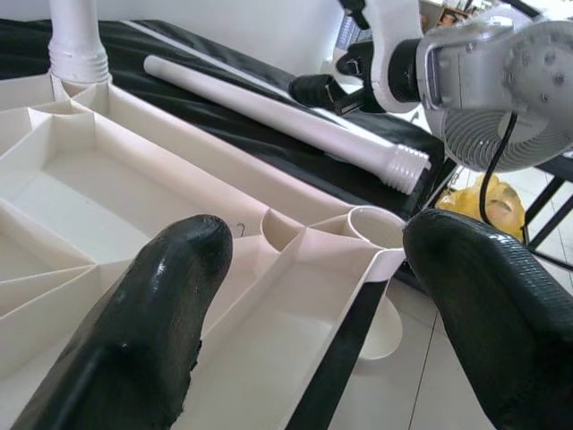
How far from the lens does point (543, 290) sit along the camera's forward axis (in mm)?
60

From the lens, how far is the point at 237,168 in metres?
0.341

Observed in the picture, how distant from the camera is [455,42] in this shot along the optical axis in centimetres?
23.9

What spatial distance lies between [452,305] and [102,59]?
363 millimetres

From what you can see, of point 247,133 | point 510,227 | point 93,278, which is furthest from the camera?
point 510,227

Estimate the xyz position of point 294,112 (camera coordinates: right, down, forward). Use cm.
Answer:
(0.5, -12.9, 45.9)

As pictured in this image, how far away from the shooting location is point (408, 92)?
0.940ft

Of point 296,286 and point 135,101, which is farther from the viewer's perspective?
point 135,101

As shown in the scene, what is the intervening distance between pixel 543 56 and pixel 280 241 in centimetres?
21.1

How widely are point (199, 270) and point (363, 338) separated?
218 millimetres

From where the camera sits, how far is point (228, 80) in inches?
22.65

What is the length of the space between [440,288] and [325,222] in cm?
21.5

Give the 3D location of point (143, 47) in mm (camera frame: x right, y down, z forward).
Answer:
(-241, -276, 592)

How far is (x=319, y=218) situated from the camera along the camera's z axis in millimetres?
328

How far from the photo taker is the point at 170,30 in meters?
0.718

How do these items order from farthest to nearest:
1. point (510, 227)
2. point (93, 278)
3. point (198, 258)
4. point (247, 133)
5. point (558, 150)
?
point (510, 227) > point (247, 133) > point (558, 150) > point (93, 278) > point (198, 258)

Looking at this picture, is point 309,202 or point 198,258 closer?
point 198,258

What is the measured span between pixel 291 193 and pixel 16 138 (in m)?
0.235

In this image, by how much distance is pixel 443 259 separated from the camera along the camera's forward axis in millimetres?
84

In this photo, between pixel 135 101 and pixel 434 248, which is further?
pixel 135 101

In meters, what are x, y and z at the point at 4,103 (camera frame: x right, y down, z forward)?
(-0.253, -0.099, 0.319)

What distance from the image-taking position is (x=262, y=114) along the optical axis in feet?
1.546

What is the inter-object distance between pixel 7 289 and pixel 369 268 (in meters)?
0.221
